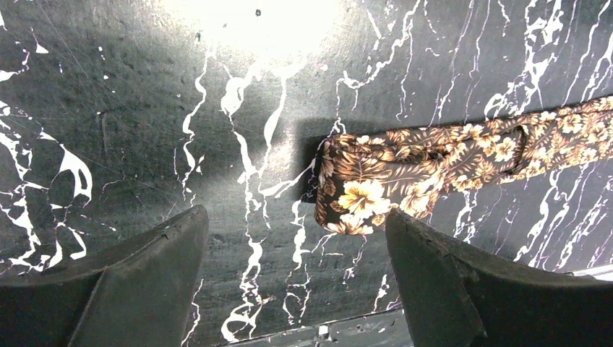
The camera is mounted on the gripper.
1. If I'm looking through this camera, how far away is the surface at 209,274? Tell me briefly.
The surface at 209,274 sits 21 cm from the camera.
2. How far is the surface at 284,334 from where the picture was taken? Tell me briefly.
The surface at 284,334 sits 26 cm from the camera.
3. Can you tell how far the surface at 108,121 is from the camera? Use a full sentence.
From where the picture was taken, the surface at 108,121 is about 15 cm away.
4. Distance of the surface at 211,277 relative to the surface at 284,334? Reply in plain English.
Straight-line distance, the surface at 284,334 to the surface at 211,277: 9 cm.
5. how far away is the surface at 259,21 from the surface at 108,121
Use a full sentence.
The surface at 259,21 lies at a distance from the surface at 108,121 of about 9 cm.
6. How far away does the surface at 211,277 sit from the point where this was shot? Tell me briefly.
The depth at the surface at 211,277 is 21 cm.
